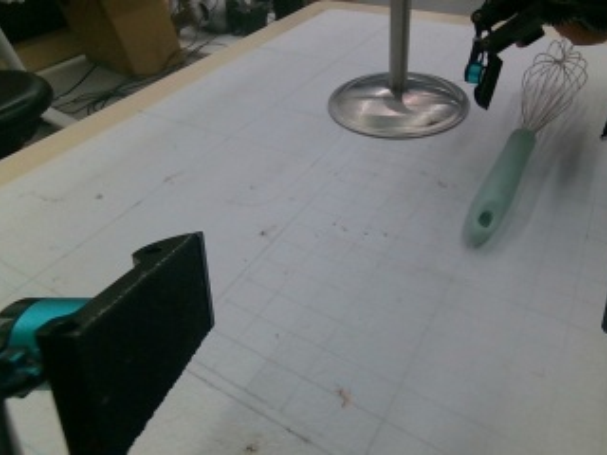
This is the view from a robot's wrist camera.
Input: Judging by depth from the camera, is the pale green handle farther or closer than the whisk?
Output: closer
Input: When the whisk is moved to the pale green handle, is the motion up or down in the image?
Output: down
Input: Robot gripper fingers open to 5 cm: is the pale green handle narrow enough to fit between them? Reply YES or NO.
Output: YES
